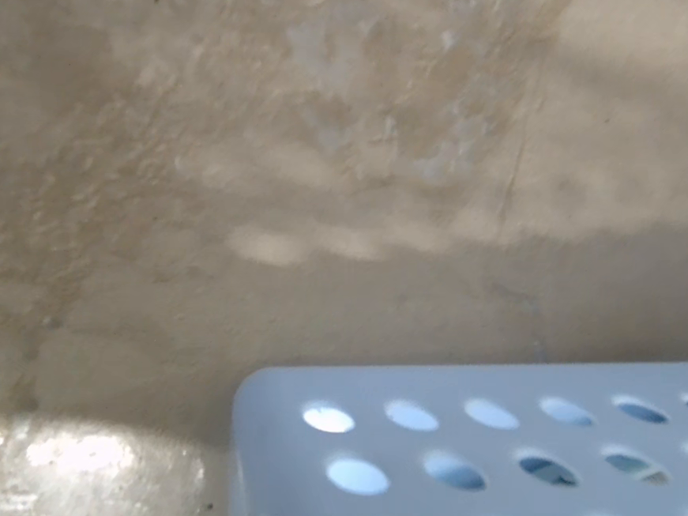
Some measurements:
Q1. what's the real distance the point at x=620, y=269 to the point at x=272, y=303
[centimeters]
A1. About 8.6 cm, straight-line.

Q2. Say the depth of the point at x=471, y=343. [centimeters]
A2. Close to 12.6 cm.

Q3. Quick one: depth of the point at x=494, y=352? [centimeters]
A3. That's 13.0 cm.

